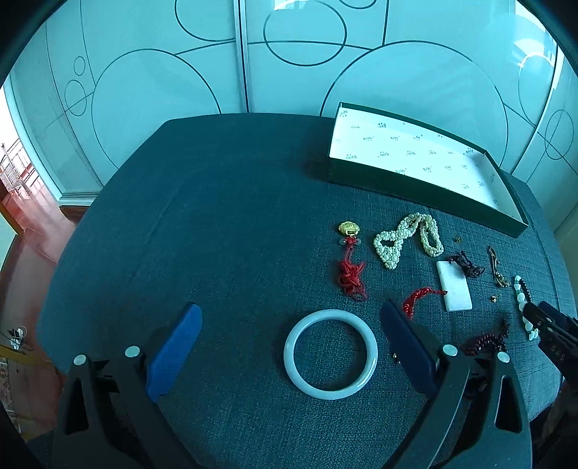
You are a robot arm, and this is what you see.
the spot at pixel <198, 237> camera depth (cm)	20.9
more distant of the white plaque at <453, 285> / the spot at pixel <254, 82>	spot at pixel <254, 82>
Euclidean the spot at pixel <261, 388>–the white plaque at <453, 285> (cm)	19.3
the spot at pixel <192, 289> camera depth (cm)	17.7
